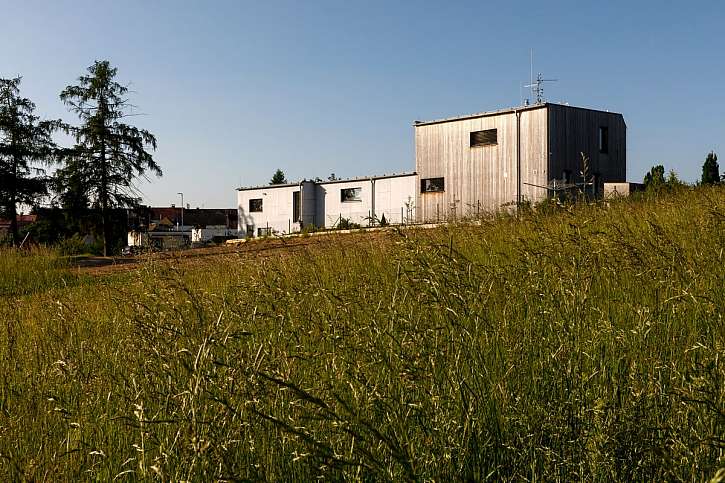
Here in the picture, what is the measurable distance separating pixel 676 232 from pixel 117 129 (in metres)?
32.3

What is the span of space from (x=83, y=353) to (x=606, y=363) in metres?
3.11

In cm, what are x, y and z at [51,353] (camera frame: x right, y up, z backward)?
(-206, -74, -413)

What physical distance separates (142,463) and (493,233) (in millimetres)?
6883

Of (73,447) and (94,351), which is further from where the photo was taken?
(94,351)

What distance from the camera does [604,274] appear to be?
15.2 ft

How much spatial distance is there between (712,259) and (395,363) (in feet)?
9.83

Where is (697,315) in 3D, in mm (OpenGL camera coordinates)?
(1909, -422, -3553)

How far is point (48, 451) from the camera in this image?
8.54 ft

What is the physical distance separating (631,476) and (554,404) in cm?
38

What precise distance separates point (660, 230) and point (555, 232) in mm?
2163

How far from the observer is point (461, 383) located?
6.84 feet

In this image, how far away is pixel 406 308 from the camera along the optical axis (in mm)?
4051

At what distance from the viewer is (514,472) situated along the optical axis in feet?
6.97

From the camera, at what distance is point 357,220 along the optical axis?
112 ft

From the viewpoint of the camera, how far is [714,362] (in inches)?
94.7

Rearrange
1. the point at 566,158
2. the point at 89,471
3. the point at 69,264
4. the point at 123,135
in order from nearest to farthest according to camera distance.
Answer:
the point at 89,471 → the point at 69,264 → the point at 566,158 → the point at 123,135

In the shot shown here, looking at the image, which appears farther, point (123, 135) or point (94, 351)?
point (123, 135)

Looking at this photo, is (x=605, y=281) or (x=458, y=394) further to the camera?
(x=605, y=281)

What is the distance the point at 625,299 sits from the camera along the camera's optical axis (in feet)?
13.0

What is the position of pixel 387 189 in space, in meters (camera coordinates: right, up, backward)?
(1.31, 2.72, -32.56)

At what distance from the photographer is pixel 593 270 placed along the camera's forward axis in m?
4.02

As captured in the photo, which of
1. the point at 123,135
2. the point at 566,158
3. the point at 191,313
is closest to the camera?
the point at 191,313
